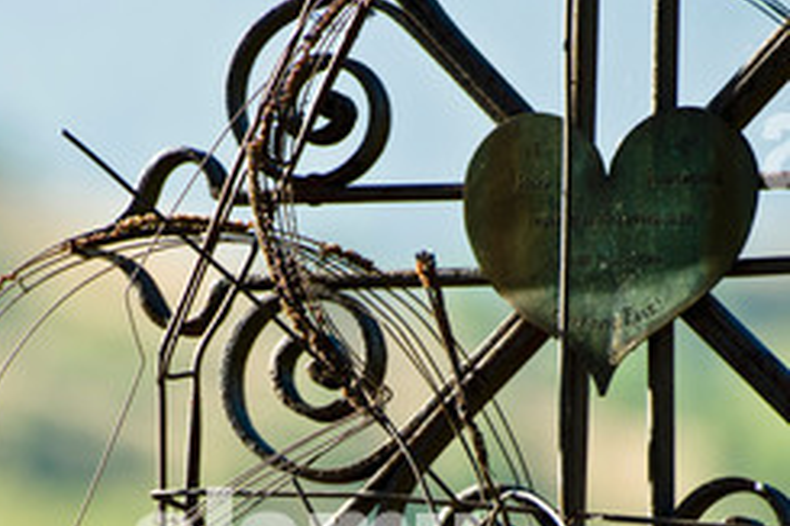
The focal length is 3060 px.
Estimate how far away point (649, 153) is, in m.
1.394
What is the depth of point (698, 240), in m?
1.390
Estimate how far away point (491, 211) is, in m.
1.417
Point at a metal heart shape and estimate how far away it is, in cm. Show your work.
Location: (611, 224)
Opposite edges: (475, 250), (756, 198)
Apparent span = √((756 − 475)² + (250 − 198)²) = 286 px
Physical span ≈ 13.0 cm
Distance from the camera = focal length × physical span ÷ apparent span = 3060 × 13.0 ÷ 286 = 139.1 cm
